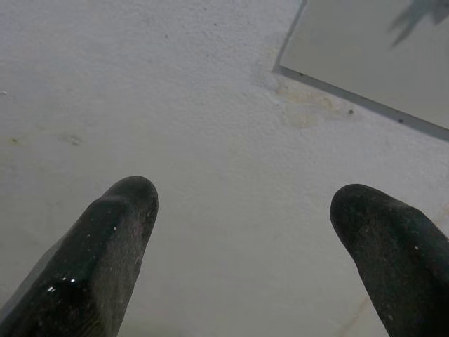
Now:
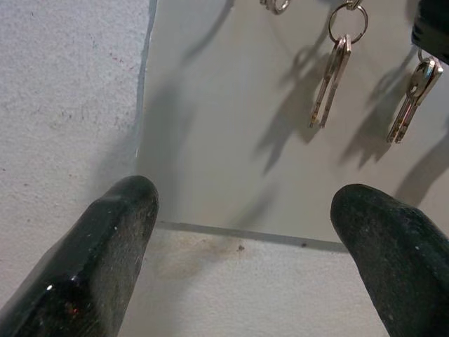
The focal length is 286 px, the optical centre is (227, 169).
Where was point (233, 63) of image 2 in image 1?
out of view
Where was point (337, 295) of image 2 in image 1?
[412, 173]
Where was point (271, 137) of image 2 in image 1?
[409, 15]
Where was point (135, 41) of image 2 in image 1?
out of view
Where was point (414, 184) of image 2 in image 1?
out of view
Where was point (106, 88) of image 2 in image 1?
out of view
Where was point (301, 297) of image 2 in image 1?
[382, 168]
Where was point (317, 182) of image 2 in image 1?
[432, 62]
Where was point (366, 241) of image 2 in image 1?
on the gripper
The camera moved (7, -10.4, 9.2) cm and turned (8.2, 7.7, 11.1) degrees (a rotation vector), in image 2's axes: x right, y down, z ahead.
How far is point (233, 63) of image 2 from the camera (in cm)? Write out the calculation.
Same point in image 1: out of view, so can't triangulate
Depth by eye ≈ 18.0 cm
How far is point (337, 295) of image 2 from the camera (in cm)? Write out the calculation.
Same point in image 1: (412, 173)
Lens distortion: small
Without the rotation = (412, 173) rotated by (-8.2, -7.7, -11.1) degrees = (364, 182)
Parallax in y = 182 − 295 = -113 px
Pixels from centre = 182 − 169 = 13 px
Depth = (focal length × move down − pixels from centre × move ahead) ÷ parallax = (286 × (-10.4) − 13 × 9.2) ÷ (-113) = (-2974.4 − 119.6) ÷ (-113) = -3094 ÷ (-113) = 27.4 cm
